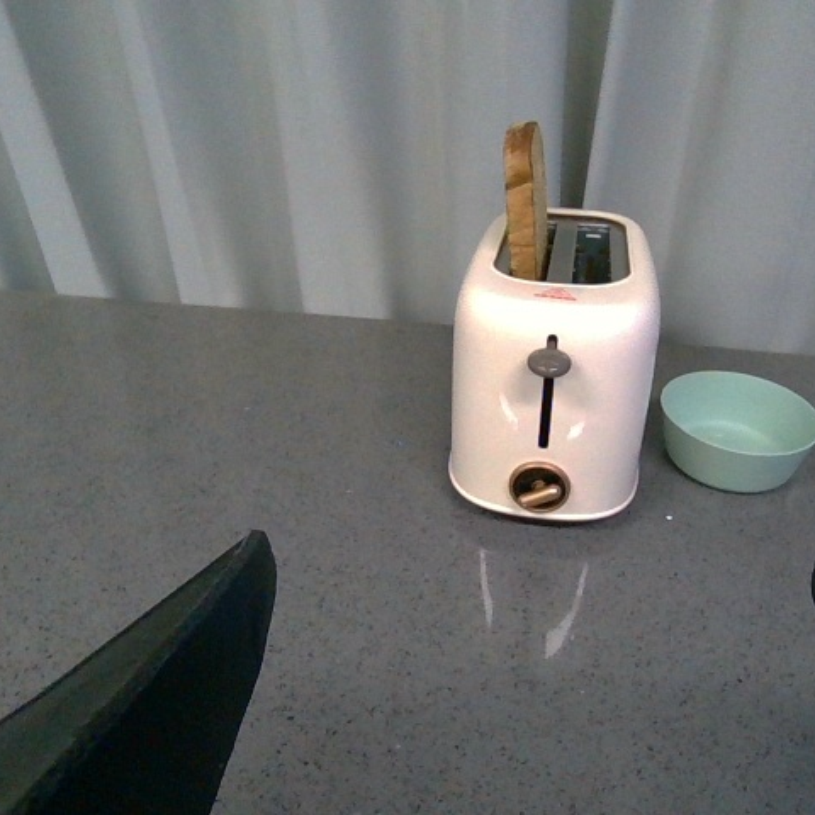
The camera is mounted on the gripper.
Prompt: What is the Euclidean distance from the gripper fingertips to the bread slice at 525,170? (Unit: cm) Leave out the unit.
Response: 35.6

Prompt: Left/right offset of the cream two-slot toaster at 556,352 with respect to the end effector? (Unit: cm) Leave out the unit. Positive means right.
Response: 3.4

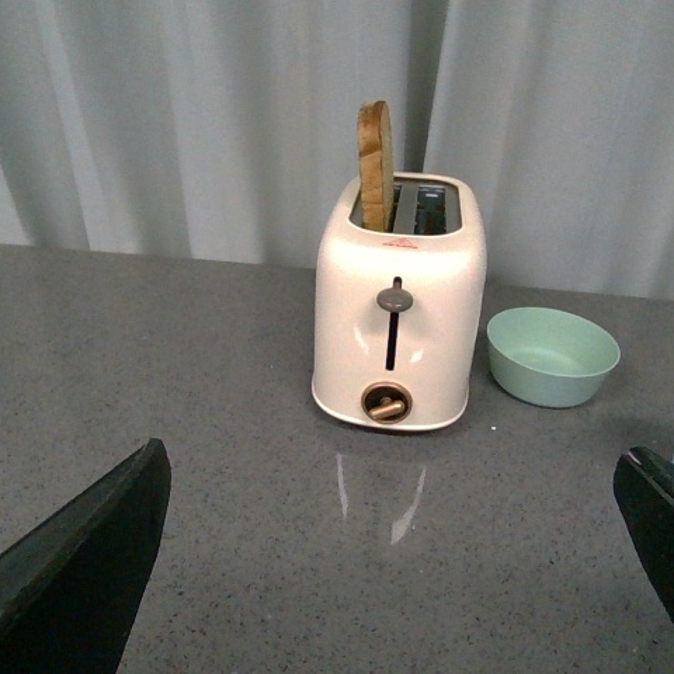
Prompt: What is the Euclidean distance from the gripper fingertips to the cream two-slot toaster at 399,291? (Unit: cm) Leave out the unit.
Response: 27.6

